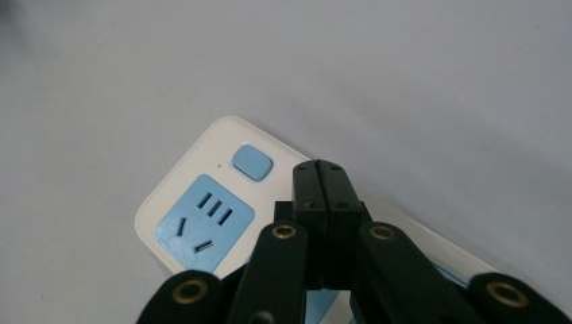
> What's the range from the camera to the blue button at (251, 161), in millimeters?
129 millimeters
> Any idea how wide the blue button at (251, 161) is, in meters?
0.012 meters
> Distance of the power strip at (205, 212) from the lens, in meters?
0.124 meters
